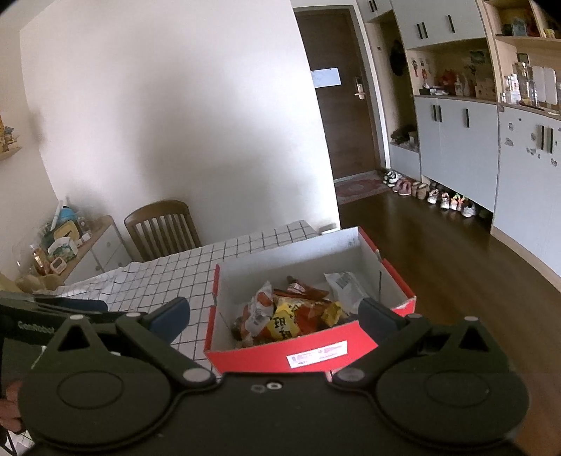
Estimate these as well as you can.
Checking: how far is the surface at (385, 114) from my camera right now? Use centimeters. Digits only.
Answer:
255.0
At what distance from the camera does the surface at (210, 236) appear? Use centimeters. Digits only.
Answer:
145.6
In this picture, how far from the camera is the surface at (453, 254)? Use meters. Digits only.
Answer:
1.485
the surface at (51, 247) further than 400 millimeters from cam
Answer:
yes
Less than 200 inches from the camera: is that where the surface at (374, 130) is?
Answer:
yes
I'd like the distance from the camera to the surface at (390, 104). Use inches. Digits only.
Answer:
97.9
